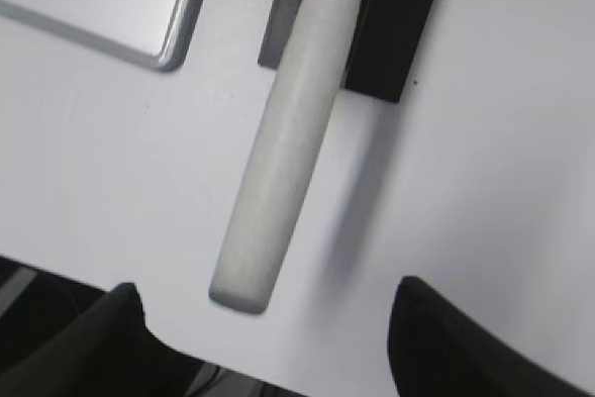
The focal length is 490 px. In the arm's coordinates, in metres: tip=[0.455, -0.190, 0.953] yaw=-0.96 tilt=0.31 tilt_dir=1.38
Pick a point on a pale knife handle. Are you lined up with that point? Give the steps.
Pale knife handle: at (287, 155)
Going straight down, the gripper lands at: (288, 281)
Offset right in the image ≈ 0.001 m
Offset up in the image ≈ 0.040 m
Image right, in the arm's axes = (cos(yaw), sin(yaw)) = (cos(-0.96), sin(-0.96)) = (0.574, -0.819)
Image up, in the arm's axes = (-sin(yaw), cos(yaw)) = (0.819, 0.574)
Move = offset right · image right + offset up · image up = 0.001 · (0.574, -0.819) + 0.040 · (0.819, 0.574) = (0.033, 0.022) m
Target = tip + move = (0.455, -0.190) + (0.033, 0.022) = (0.488, -0.168) m
Distance to move = √(0.033² + 0.022²) = 0.040 m
Lined up (within 0.02 m)? 0.040 ≥ 0.02, so no
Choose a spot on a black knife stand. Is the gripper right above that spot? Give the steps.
Black knife stand: at (388, 43)
Going straight down, the gripper lands at: (288, 281)
Offset right in the image ≈ 0.029 m
Offset up in the image ≈ 0.085 m
Image right, in the arm's axes = (cos(yaw), sin(yaw)) = (cos(-0.96), sin(-0.96)) = (0.574, -0.819)
Image up, in the arm's axes = (-sin(yaw), cos(yaw)) = (0.819, 0.574)
Move = offset right · image right + offset up · image up = 0.029 · (0.574, -0.819) + 0.085 · (0.819, 0.574) = (0.086, 0.025) m
Target = tip + move = (0.455, -0.190) + (0.086, 0.025) = (0.541, -0.165) m
Distance to move = √(0.086² + 0.025²) = 0.090 m
Lined up (within 0.02 m)? 0.090 ≥ 0.02, so no
